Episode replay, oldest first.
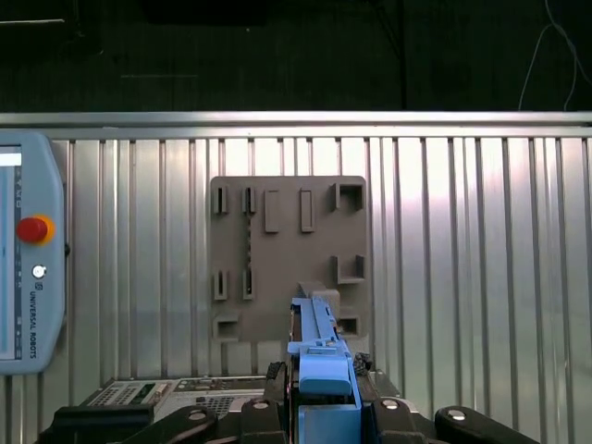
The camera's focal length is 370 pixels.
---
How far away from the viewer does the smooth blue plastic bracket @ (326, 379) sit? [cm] 12.8 centimeters
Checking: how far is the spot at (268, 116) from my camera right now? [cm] 49.7 centimeters
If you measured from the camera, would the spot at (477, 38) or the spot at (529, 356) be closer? the spot at (529, 356)
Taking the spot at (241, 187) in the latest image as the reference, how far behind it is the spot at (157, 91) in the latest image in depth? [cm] 81.0 centimeters
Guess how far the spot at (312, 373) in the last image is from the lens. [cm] 13.2 centimeters
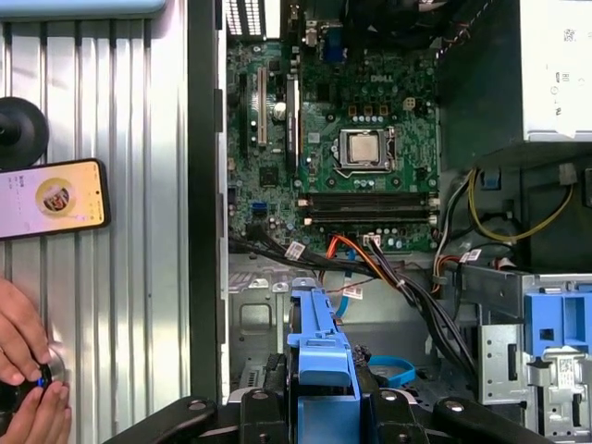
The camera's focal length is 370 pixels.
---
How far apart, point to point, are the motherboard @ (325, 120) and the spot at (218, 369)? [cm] 28.9 centimeters
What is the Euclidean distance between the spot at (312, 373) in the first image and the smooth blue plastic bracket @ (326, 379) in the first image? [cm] 0.6 centimeters
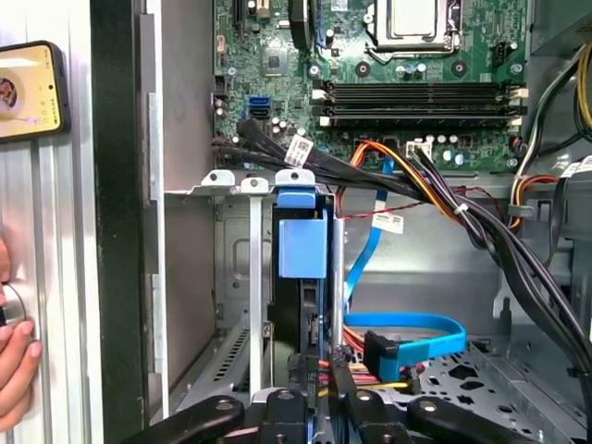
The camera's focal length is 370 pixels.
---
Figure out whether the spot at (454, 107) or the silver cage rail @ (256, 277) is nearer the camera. the silver cage rail @ (256, 277)
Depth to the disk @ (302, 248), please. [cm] 16.2 centimeters
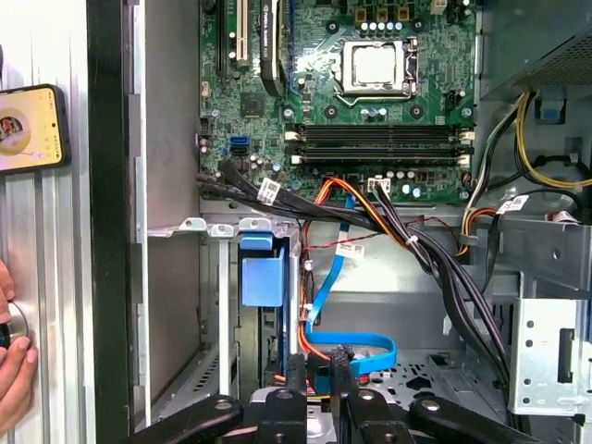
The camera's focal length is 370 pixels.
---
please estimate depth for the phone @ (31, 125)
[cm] 35.0 centimeters
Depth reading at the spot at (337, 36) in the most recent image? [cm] 32.3 centimeters
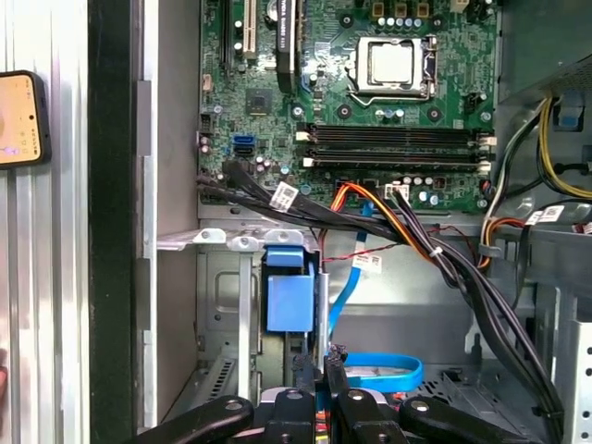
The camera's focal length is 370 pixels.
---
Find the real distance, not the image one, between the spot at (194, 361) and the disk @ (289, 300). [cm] 17.2 centimeters
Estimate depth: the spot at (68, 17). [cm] 31.7 centimeters
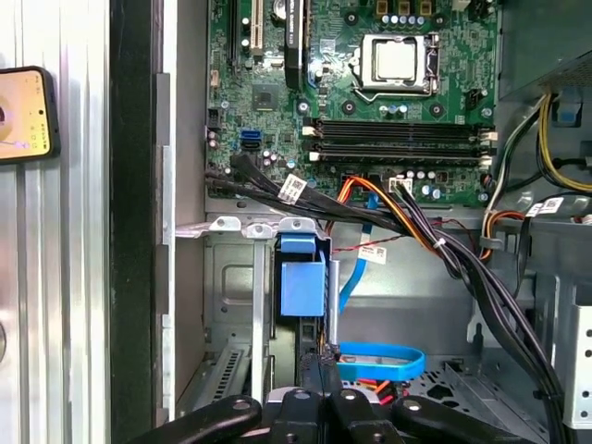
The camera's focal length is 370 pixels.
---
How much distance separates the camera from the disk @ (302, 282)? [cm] 17.6 centimeters
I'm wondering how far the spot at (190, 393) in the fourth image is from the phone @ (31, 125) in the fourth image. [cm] 29.9 centimeters
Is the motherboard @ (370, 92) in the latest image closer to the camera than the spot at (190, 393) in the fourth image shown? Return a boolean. false
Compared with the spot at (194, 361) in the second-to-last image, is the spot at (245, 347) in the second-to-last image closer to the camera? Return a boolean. true
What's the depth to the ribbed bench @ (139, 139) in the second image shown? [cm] 42.5 centimeters
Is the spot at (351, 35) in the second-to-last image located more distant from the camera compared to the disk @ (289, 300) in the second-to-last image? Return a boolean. true
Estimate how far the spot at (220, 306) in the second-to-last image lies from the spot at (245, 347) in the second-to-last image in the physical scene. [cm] 15.8 centimeters
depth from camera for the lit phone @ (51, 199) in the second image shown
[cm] 40.9 centimeters
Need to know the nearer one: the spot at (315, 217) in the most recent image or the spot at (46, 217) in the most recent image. the spot at (315, 217) in the most recent image
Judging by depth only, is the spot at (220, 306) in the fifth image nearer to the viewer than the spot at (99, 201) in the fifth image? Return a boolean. false
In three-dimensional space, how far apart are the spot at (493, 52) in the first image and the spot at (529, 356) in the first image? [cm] 126.9 centimeters
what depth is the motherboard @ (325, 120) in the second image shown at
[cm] 42.0 centimeters
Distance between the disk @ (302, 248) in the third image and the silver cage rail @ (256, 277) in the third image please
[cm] 2.6 centimeters
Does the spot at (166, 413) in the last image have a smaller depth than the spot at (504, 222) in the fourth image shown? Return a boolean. true
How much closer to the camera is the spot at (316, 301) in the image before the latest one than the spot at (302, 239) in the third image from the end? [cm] 9.8 centimeters
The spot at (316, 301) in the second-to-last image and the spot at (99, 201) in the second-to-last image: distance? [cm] 10.7 centimeters
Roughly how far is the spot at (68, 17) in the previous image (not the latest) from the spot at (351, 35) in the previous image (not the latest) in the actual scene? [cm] 24.6 centimeters
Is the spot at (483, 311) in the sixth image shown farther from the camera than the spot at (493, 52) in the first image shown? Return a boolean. false
